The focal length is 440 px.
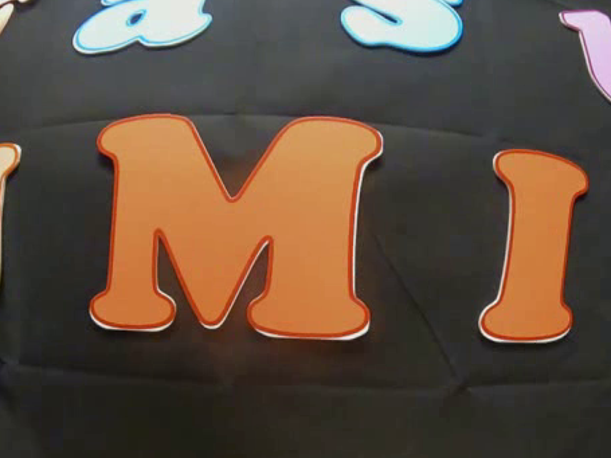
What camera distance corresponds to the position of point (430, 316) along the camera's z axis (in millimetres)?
522

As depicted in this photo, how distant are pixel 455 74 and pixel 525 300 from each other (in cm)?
37.2

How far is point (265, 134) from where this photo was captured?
1.743 feet

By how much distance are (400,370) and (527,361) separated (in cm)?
19.1

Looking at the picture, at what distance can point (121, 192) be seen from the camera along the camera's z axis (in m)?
0.518

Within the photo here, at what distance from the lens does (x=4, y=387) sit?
512mm

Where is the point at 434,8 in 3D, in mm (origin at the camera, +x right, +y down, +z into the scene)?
(190, -412, 580)

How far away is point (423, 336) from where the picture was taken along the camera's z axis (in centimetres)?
52.1

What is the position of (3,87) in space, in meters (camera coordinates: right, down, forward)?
(-0.485, -0.299, 0.540)

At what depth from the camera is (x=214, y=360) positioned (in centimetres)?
51.4

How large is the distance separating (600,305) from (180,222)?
0.610 meters

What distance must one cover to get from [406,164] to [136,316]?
15.94 inches

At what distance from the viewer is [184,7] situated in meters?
0.574

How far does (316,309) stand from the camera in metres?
0.513

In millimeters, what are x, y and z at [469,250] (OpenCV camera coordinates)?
(210, 25, 528)

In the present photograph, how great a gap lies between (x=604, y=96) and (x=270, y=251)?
61.3 centimetres

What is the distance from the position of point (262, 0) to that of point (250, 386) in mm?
634

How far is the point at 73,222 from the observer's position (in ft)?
1.705
